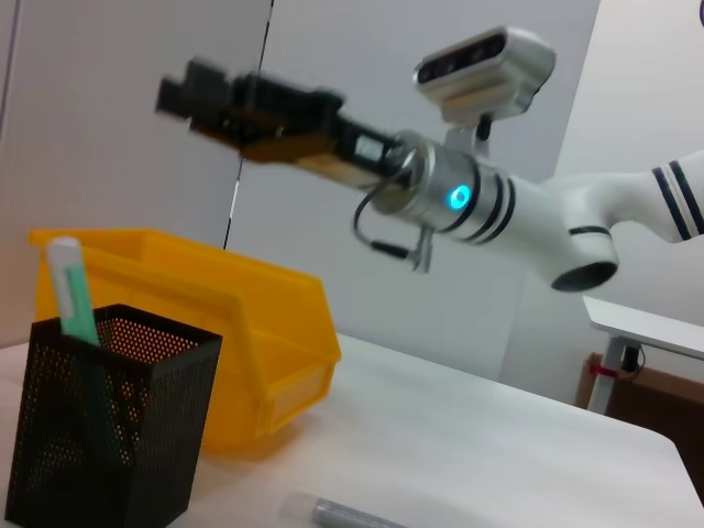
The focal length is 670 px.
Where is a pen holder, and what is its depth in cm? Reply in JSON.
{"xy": [105, 422], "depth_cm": 33.5}
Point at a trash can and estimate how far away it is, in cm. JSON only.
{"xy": [237, 331], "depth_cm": 44.7}
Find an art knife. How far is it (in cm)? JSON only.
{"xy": [69, 288], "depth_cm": 33.4}
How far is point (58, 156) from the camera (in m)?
0.609
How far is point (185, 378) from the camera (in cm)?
35.9
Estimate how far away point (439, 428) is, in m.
0.627
